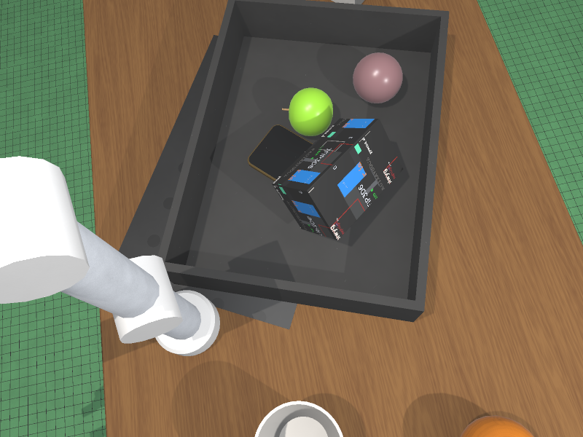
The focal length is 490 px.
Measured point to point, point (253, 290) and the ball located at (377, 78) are 313mm apart.
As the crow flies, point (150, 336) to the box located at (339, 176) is 257mm.
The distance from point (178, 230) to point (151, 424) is 227mm.
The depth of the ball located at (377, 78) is 636mm.
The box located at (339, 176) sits 547mm from the camera.
